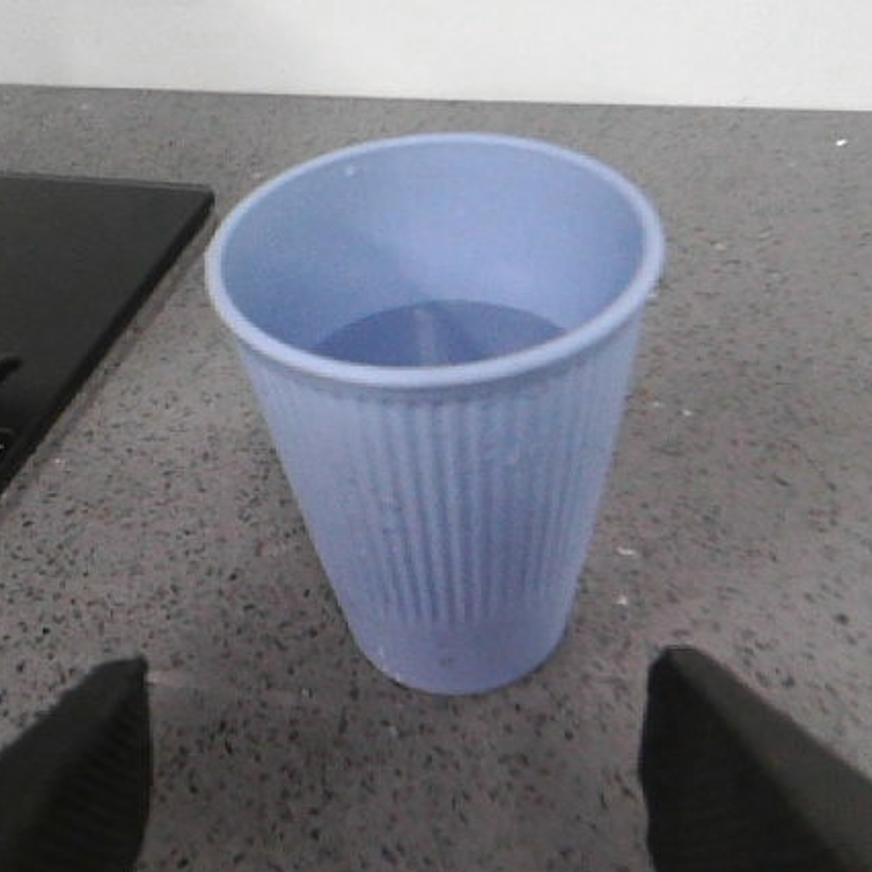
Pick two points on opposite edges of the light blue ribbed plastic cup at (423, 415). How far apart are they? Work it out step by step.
Actual size ≈ 7.3 cm
Edges: (287, 473), (638, 326)
Size in pixels = √((638 − 287)² + (473 − 326)²) = 381 px
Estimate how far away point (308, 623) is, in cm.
25.4
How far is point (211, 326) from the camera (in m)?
0.355
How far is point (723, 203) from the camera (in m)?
0.383
